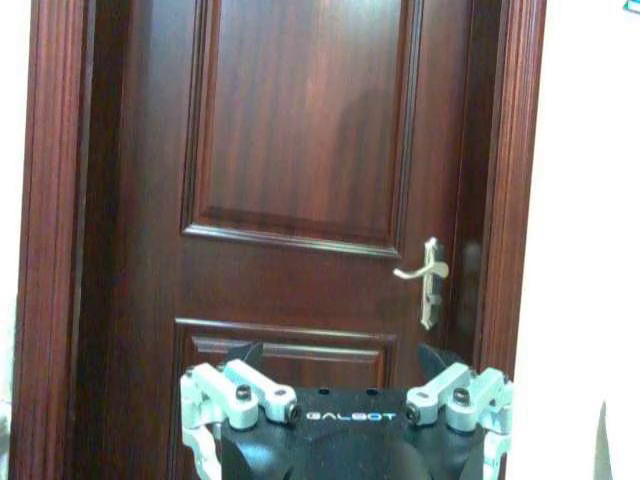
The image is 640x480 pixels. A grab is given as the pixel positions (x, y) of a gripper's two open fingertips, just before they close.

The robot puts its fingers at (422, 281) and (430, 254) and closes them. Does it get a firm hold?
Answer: Yes

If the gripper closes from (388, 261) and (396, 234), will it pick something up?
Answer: No

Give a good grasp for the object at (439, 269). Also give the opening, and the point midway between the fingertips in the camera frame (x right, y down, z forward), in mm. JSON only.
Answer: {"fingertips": [[415, 259], [415, 282]], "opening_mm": 35, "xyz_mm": [183, 41, 661]}

